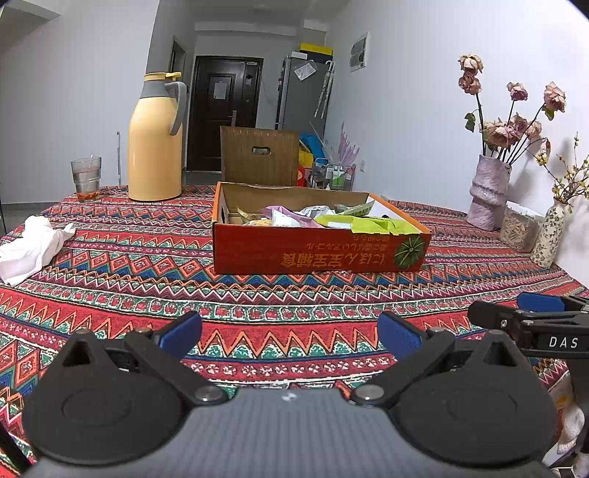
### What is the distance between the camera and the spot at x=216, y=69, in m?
3.837 m.

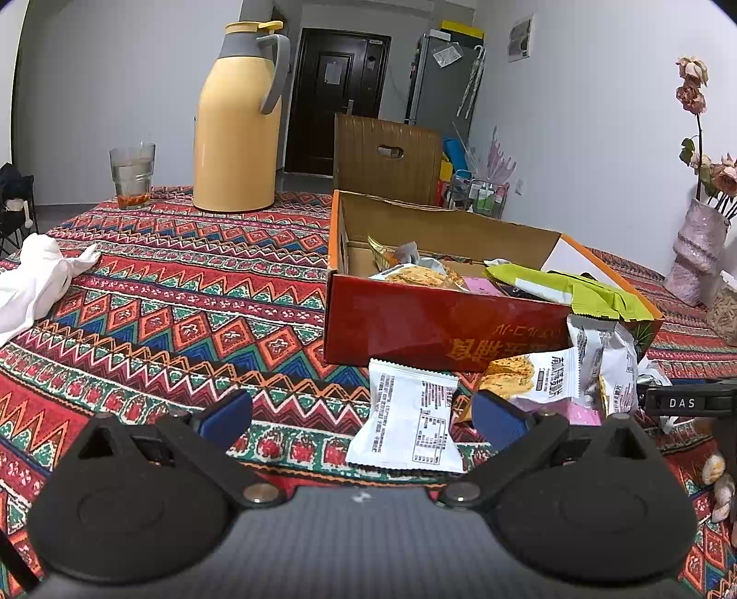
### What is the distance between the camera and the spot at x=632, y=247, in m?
0.876 m.

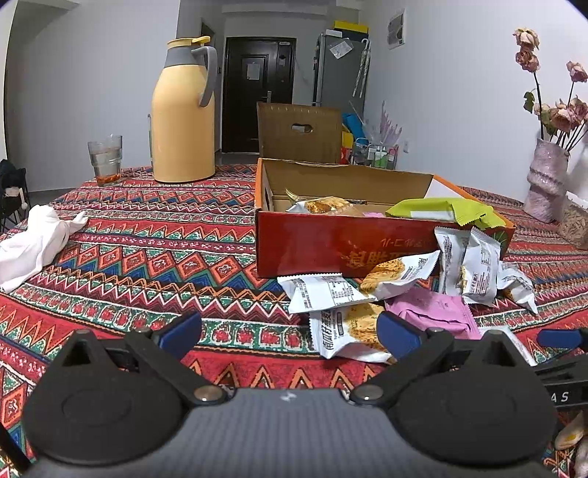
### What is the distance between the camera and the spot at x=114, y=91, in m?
2.026 m.

